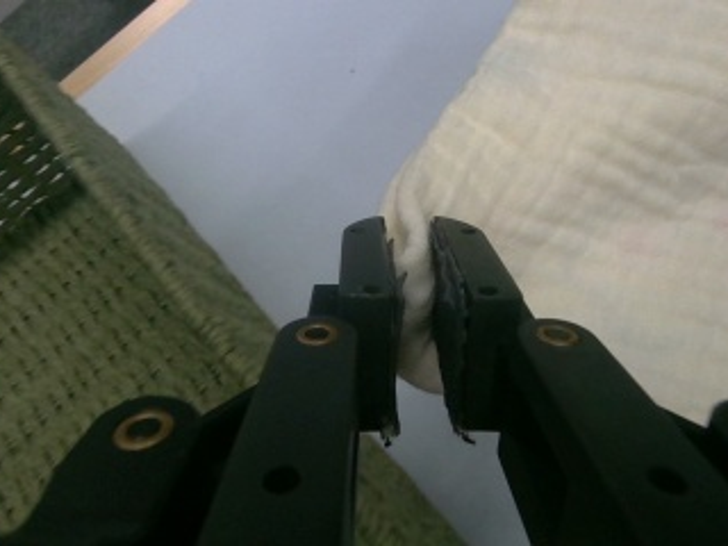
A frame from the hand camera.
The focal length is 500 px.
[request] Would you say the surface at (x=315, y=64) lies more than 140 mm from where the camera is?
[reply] Yes.
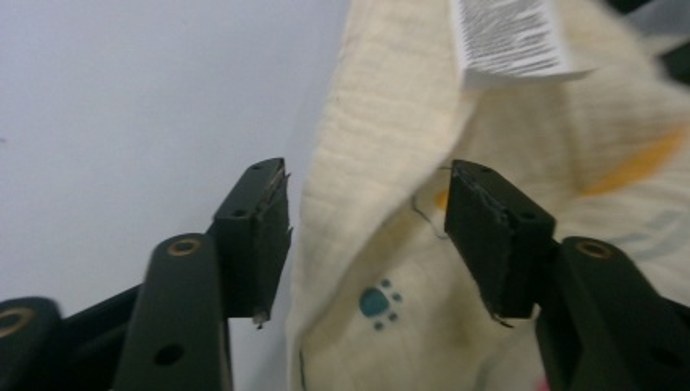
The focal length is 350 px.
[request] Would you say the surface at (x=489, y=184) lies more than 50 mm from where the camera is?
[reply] Yes.
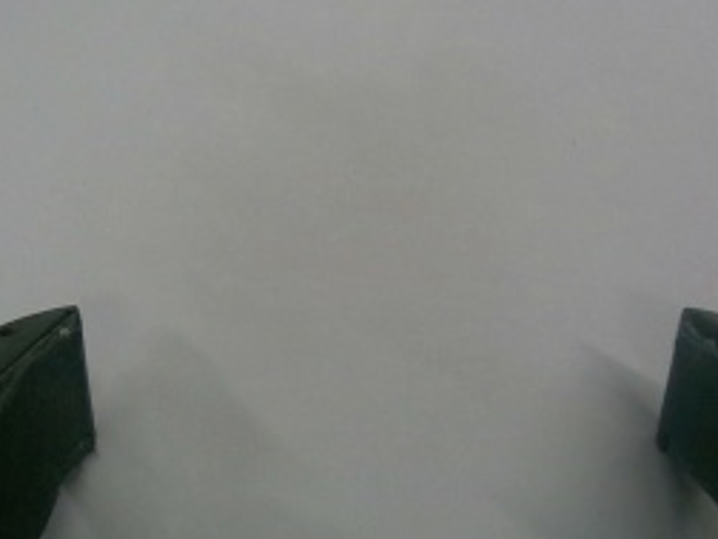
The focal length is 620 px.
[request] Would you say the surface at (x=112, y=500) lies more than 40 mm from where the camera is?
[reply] Yes.
